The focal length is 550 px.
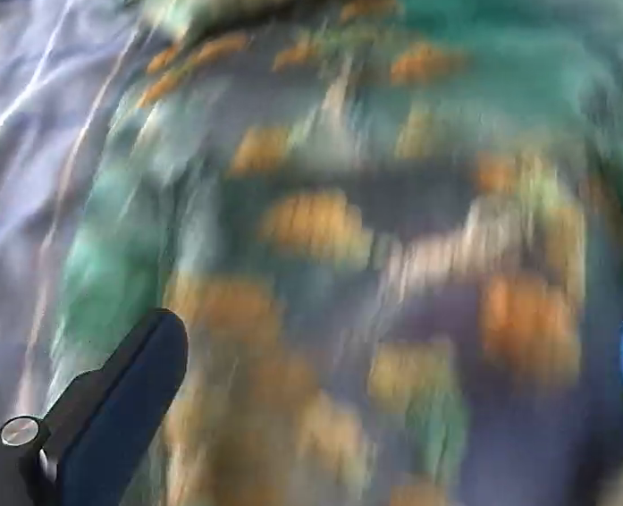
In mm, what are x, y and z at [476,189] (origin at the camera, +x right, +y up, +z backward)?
(48, 18, -154)

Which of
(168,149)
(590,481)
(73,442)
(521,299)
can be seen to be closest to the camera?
(73,442)

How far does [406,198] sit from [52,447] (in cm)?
11.6

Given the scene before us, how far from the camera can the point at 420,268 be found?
0.478 ft

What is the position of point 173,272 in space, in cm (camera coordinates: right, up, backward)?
(-3.9, -0.6, -15.3)

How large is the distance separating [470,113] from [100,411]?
0.140 metres

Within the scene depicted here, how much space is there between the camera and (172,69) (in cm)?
19.9

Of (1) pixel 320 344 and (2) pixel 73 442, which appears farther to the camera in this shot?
(1) pixel 320 344

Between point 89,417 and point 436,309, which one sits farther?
point 436,309

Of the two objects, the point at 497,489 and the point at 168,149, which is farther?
the point at 168,149

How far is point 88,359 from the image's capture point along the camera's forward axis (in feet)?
0.472

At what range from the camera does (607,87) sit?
16.6cm

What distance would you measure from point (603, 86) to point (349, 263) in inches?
4.31

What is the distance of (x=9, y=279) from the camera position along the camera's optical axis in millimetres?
181

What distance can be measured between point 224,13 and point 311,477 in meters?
0.173

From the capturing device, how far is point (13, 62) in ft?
0.809

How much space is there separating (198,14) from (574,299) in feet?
0.571

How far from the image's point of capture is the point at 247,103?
0.181 metres

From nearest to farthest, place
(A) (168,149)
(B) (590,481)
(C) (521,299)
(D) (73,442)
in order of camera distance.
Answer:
(D) (73,442)
(B) (590,481)
(C) (521,299)
(A) (168,149)

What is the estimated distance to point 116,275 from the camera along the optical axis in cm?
15.6

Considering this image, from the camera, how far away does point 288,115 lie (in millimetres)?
176

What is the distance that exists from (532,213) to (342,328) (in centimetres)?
6.2

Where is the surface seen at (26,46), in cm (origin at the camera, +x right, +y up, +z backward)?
(-15.5, 10.0, -25.0)
